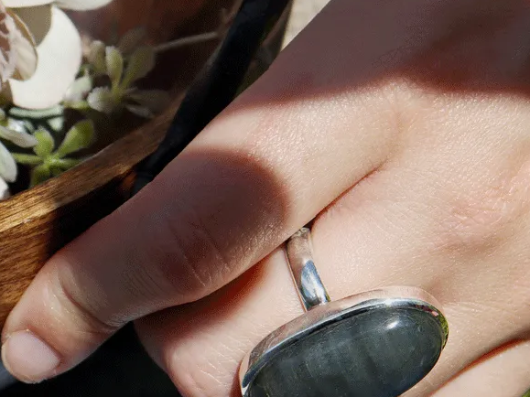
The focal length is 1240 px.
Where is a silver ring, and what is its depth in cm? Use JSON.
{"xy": [340, 350], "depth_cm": 21.3}
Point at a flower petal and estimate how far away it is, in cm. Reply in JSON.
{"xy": [51, 66], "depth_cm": 21.4}
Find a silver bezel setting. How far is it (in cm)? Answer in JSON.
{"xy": [332, 317], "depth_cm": 21.0}
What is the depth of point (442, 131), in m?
0.22
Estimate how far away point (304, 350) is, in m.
0.21
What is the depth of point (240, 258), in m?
0.22
